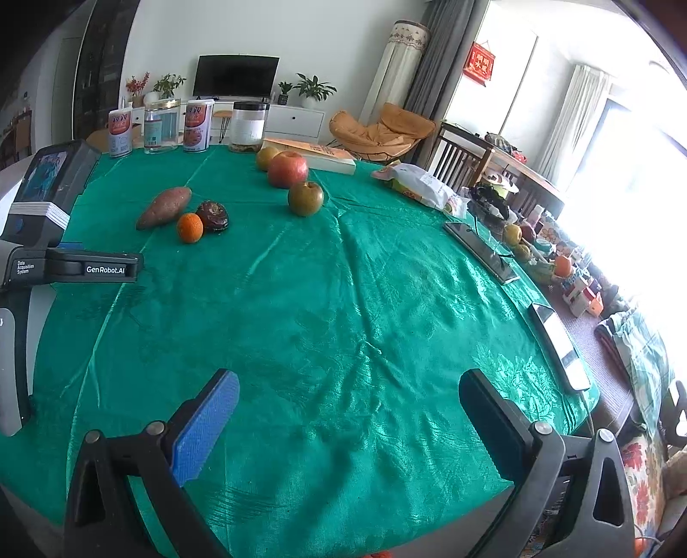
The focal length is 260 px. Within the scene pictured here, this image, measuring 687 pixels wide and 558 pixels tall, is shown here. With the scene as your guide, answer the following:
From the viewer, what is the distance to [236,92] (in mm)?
1948

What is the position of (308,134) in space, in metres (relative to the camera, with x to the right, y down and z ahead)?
(-0.400, -1.663, 2.365)

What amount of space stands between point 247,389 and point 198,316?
0.251 ft

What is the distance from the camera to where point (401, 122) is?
6.435ft

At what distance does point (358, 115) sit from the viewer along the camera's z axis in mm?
2421

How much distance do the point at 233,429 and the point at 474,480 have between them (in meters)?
0.179

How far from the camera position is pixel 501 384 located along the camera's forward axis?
0.226 m

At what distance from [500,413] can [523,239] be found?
0.767 metres

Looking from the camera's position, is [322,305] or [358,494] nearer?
[358,494]

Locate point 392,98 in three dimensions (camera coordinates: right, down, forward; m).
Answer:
(0.453, -1.964, 2.093)

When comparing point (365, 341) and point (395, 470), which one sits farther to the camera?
point (365, 341)

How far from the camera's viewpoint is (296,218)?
33.5cm

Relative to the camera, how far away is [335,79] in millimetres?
2093

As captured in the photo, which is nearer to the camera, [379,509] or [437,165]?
[379,509]

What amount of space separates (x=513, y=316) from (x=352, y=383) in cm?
26.3

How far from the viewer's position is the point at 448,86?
1718 mm

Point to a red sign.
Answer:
[481,64]

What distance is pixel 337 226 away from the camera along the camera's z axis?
1.141 feet
